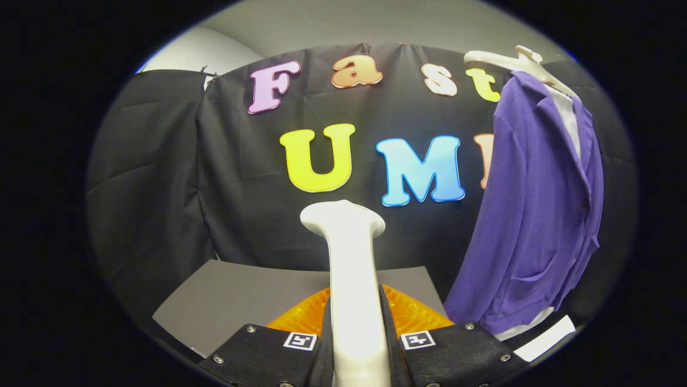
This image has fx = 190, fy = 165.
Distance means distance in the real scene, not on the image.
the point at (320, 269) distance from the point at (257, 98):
976mm
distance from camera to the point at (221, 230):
737mm
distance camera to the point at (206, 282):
297mm
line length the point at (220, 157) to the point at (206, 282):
622mm
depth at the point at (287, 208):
805mm
